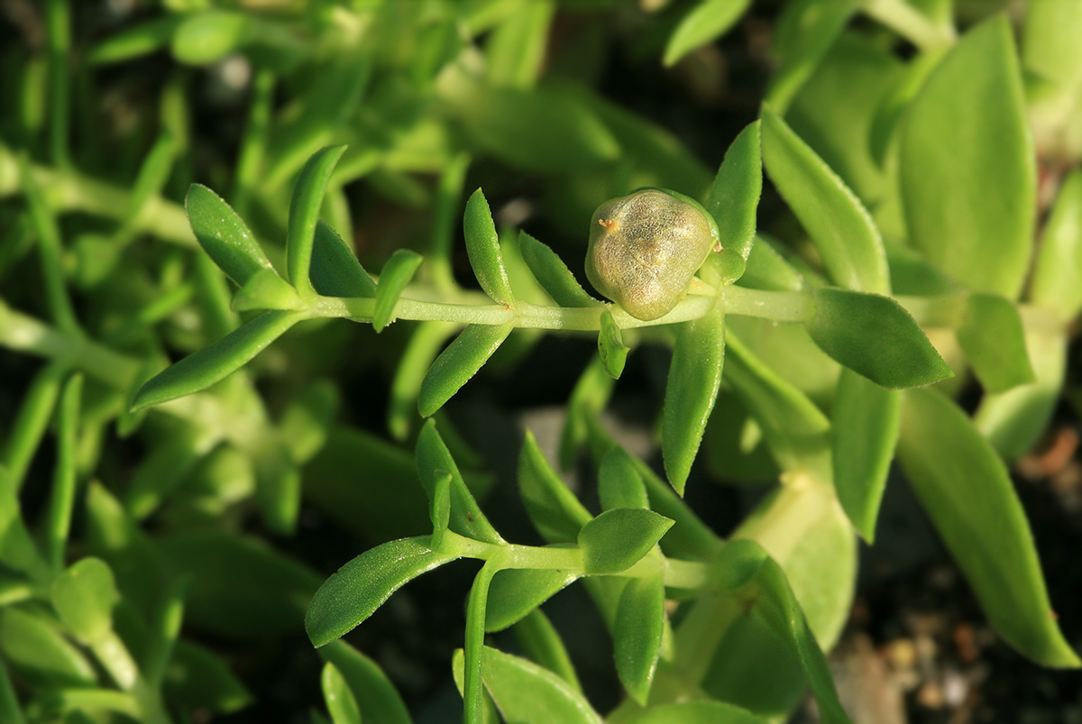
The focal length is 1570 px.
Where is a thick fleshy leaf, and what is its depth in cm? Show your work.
Pixel: (972, 163)
Opposite edges: (972, 30), (974, 289)
Apparent size = sqrt((974 - 972)^2 + (289 - 30)^2) = 259 px
Actual size: about 2.1 cm
Distance from the camera = focal length * actual size / apparent size = 1570 * 2.1 / 259 = 12.7 cm
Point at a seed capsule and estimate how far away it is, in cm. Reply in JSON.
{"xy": [648, 250], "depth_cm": 9.7}
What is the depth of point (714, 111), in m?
0.171
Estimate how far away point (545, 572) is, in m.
0.106
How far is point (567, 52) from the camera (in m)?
0.169
